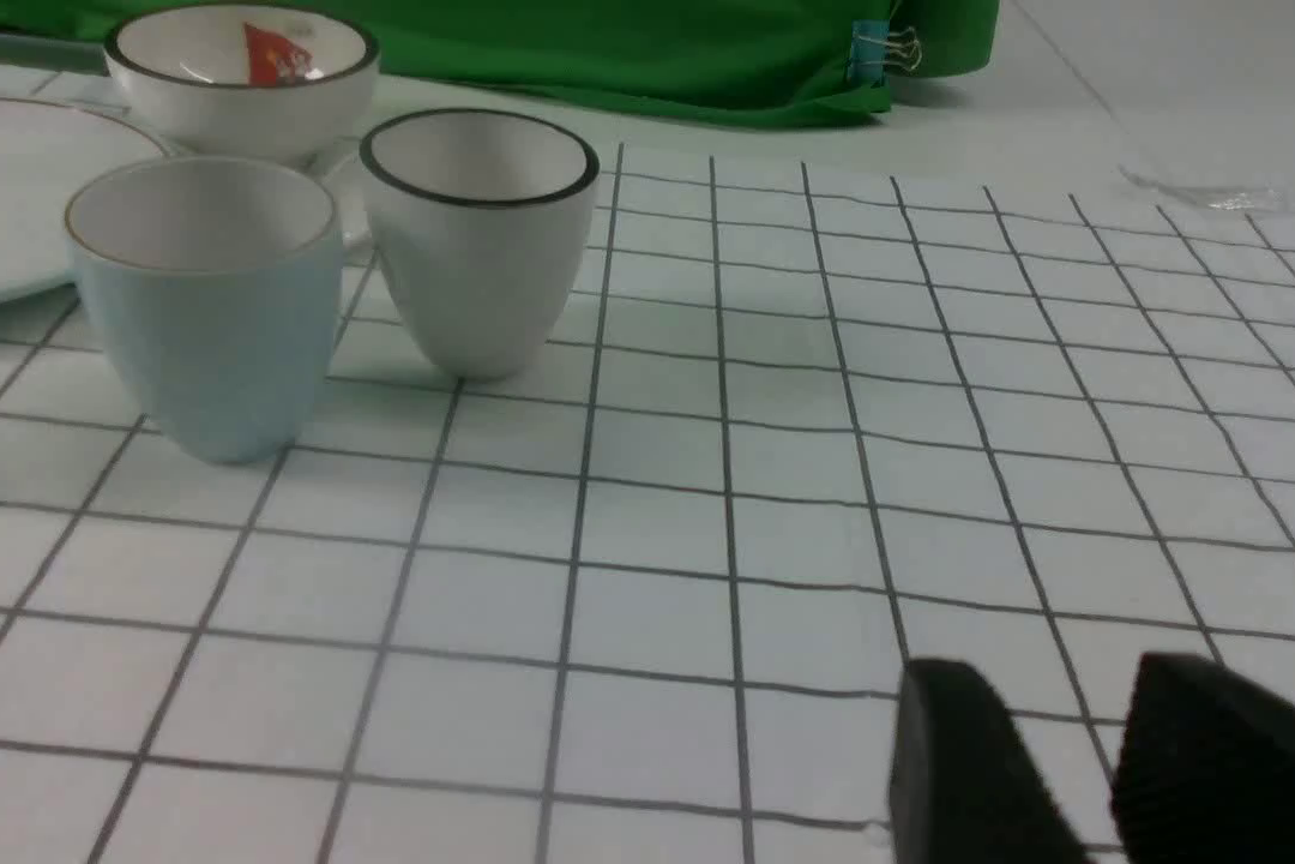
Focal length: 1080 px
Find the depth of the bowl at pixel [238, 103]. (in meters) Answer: about 0.443 meters
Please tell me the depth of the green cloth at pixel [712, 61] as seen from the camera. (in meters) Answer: about 0.614 meters
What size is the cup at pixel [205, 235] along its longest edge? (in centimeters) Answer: about 9.6 centimeters
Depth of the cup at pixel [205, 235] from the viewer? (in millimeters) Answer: about 351 millimeters
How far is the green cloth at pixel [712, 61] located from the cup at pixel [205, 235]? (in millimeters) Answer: about 350 millimeters
